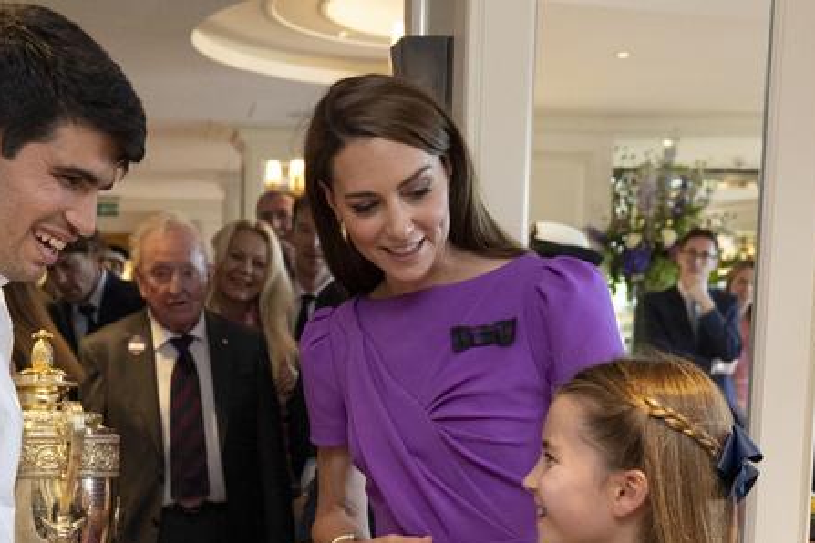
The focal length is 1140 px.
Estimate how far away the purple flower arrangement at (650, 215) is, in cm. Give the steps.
Opposite edges: (696, 163), (630, 298)
Actual size ≈ 34.1 cm
Apparent size = √((696 - 630)² + (298 - 163)²) = 150 px
Distance from the camera = focal length × actual size / apparent size = 1140 × 34.1 / 150 = 259.2 cm
